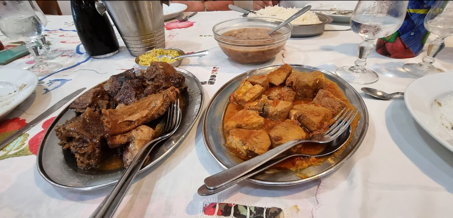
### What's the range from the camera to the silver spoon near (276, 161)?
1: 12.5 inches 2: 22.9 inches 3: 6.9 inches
1

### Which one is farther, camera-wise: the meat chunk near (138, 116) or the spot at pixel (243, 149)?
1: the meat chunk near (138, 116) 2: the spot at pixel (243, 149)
1

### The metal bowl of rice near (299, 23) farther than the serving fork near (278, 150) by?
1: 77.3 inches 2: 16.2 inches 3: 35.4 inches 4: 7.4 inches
2

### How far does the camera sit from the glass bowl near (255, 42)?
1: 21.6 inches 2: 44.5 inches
1

